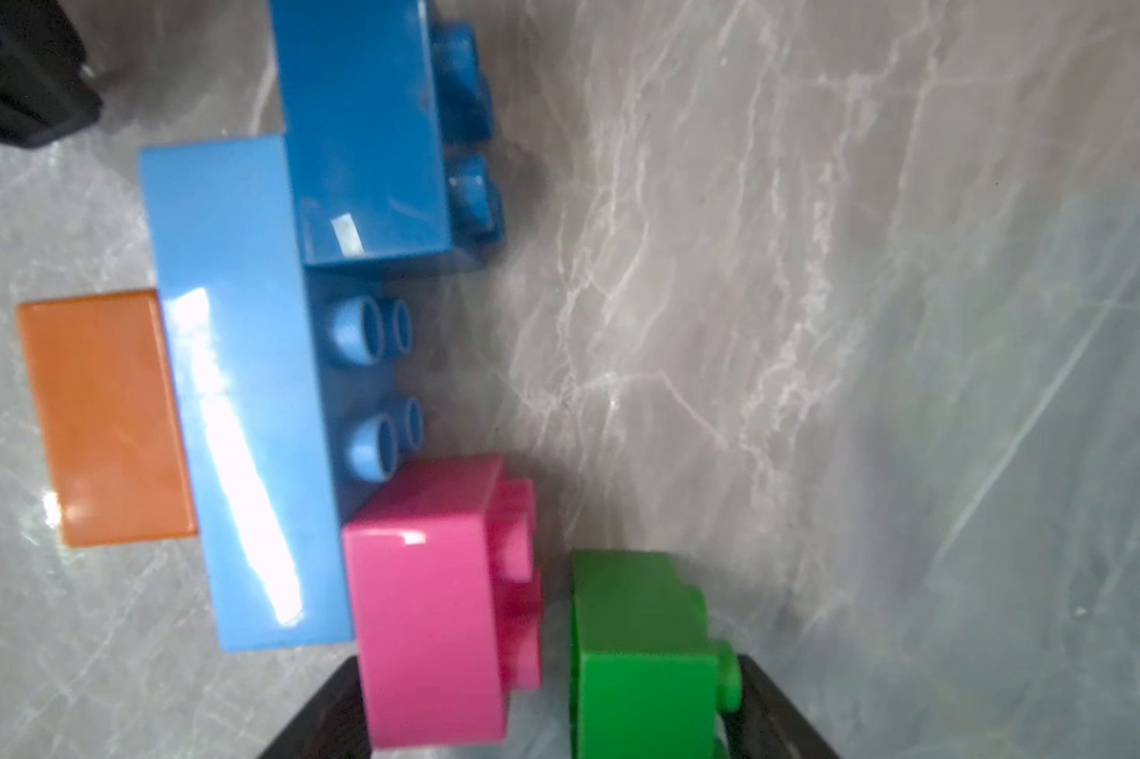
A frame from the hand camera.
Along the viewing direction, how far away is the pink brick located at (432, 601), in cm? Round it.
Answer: I'd estimate 7 centimeters.
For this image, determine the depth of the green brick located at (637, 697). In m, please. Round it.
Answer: Roughly 0.07 meters.
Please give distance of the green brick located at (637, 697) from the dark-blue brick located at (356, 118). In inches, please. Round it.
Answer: Roughly 3 inches in a straight line.
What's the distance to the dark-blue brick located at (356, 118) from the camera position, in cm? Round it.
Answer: I'd estimate 7 centimeters.
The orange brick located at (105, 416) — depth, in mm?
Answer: Maybe 71 millimeters.
